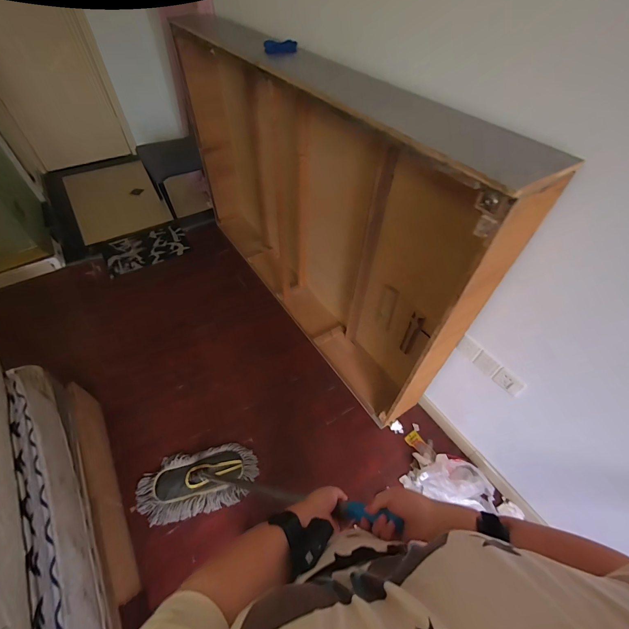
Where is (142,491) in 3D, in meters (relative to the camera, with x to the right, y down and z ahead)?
(-0.733, 0.755, 1.306)

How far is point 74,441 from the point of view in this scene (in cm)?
122.0

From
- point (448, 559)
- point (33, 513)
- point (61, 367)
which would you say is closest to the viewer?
point (448, 559)

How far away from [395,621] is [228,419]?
1.559 meters

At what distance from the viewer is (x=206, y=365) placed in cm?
190.0

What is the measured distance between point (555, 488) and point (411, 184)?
1.264m

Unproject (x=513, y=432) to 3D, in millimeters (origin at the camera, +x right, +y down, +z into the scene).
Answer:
(786, 466, 1223)

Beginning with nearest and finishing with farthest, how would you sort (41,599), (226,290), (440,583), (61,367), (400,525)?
(440,583), (400,525), (41,599), (61,367), (226,290)

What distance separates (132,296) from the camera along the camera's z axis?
197.0cm

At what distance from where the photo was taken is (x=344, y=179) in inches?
52.97

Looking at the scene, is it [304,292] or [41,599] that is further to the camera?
[304,292]

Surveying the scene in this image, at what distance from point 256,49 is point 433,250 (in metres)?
1.073

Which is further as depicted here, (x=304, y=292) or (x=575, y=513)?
(x=304, y=292)

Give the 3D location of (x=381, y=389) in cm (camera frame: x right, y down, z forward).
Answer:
(35.1, 39.3, 163.1)

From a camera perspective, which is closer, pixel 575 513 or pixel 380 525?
pixel 380 525

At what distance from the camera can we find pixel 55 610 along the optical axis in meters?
0.638

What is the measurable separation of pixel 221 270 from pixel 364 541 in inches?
80.94

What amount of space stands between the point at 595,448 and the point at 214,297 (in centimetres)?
205.2

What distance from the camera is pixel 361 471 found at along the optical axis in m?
1.441

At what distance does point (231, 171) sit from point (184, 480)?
198.4 cm

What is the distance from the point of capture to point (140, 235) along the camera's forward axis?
97.45 inches

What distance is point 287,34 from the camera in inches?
61.33

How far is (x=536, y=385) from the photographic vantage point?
1031 millimetres
